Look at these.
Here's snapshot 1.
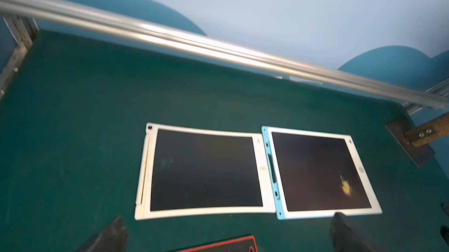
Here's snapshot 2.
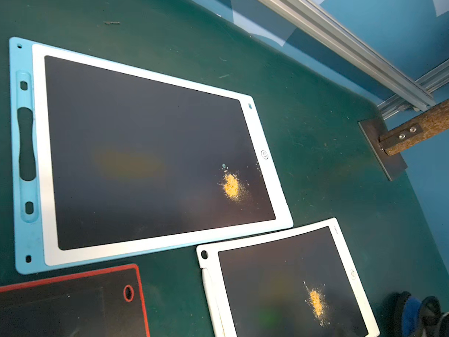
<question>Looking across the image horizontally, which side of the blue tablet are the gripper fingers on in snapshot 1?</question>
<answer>left</answer>
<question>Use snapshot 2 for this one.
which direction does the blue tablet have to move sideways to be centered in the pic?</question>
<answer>right</answer>
